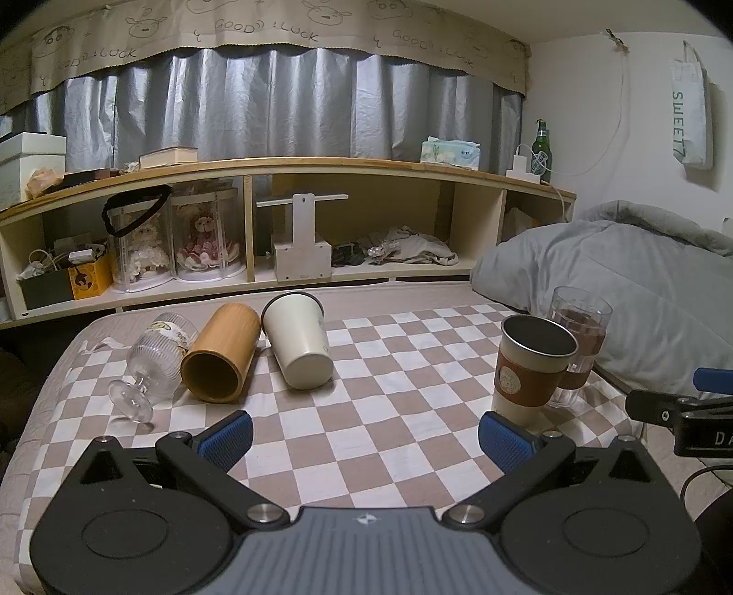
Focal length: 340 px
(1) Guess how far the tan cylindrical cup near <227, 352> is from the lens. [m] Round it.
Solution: 0.33
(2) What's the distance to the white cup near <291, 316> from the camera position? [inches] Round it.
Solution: 16
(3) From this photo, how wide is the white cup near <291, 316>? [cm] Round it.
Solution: 7
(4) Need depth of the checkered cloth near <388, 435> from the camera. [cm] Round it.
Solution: 33
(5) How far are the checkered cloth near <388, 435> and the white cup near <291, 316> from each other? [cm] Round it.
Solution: 18
